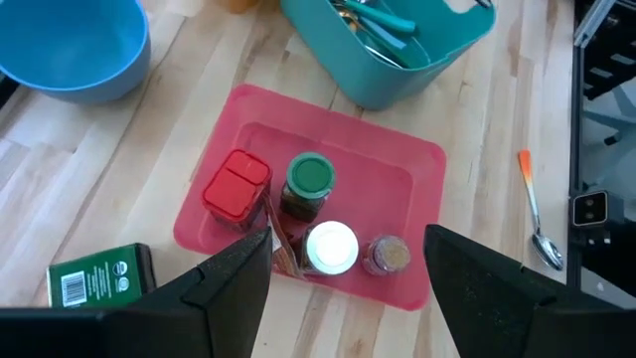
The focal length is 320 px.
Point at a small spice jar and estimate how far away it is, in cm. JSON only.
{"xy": [385, 255], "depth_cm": 32.9}
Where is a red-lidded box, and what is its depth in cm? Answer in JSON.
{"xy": [237, 188], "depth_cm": 29.9}
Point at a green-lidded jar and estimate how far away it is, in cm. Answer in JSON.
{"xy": [308, 187], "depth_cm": 28.4}
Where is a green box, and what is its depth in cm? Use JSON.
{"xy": [102, 279], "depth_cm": 30.5}
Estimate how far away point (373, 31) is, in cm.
46.0
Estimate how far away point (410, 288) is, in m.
0.346
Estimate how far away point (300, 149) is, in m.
0.411
